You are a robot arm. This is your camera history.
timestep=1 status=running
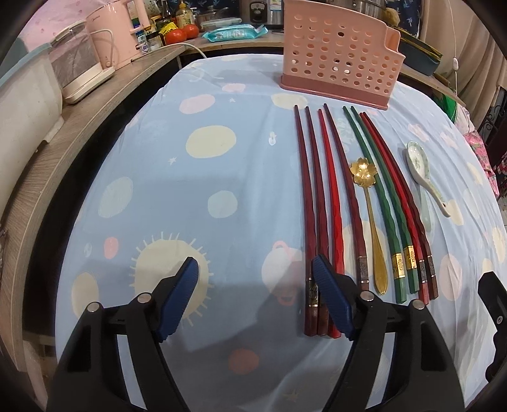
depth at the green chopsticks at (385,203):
14.3 cm.
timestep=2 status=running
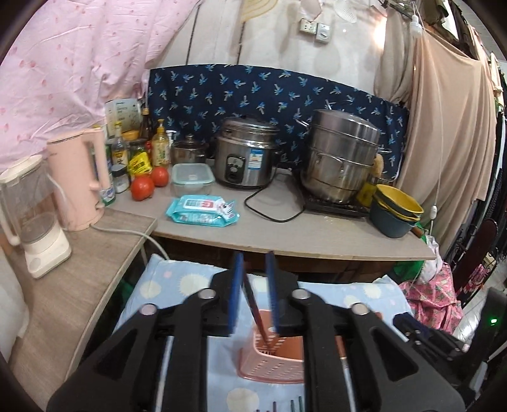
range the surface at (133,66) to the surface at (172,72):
22.1 cm.
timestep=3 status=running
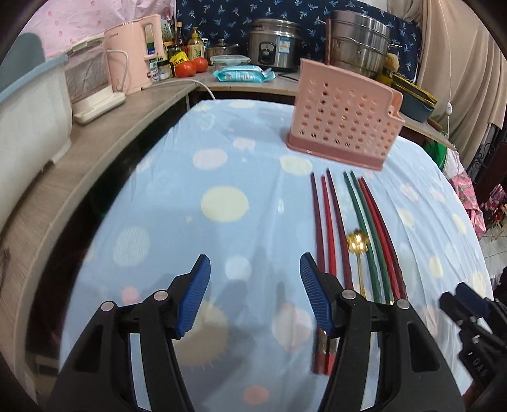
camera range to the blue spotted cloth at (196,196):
22.1 cm.
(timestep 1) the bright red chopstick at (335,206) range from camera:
14.5 cm.
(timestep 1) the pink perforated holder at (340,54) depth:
18.5 cm.
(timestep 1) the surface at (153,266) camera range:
12.6 cm.
